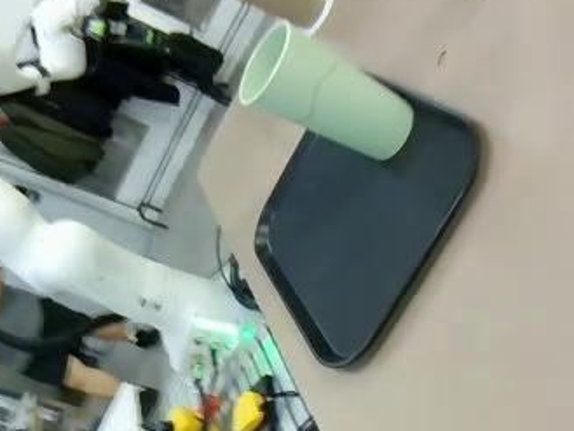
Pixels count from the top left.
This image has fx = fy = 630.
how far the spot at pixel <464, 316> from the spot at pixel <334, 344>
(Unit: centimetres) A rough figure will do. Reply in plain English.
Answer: In the real scene, the spot at pixel <464, 316> and the spot at pixel <334, 344> are separated by 17 centimetres, point to point.
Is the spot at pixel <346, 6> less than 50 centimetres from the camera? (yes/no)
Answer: No.
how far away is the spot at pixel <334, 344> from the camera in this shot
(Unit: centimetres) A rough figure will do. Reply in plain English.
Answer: The depth of the spot at pixel <334, 344> is 60 centimetres.
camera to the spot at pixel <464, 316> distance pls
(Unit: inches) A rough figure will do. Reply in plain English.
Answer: The spot at pixel <464, 316> lies at roughly 18 inches from the camera.
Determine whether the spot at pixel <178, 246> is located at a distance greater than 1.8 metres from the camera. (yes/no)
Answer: Yes.
